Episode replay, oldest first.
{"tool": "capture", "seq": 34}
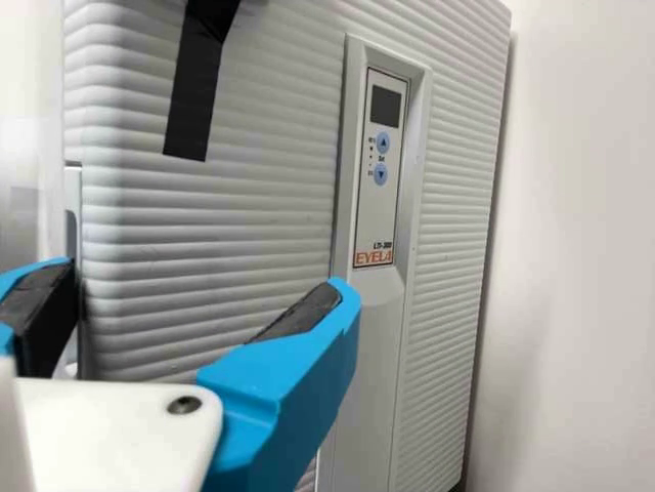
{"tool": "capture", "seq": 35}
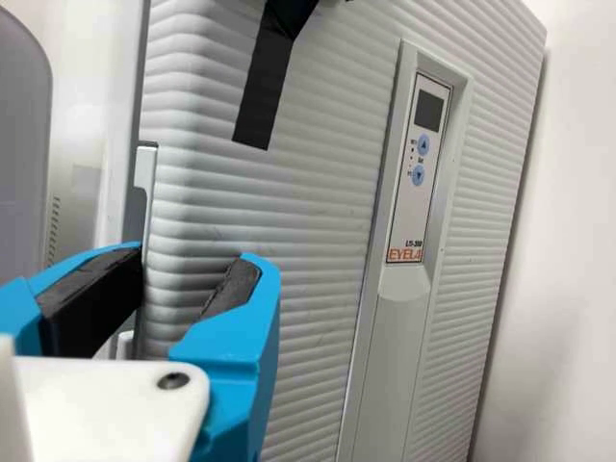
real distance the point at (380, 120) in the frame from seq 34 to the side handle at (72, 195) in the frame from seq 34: 168 millimeters.
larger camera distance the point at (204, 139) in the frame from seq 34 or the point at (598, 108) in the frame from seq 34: The point at (598, 108) in the frame from seq 34.
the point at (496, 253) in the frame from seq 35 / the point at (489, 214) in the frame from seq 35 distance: 41 millimeters.
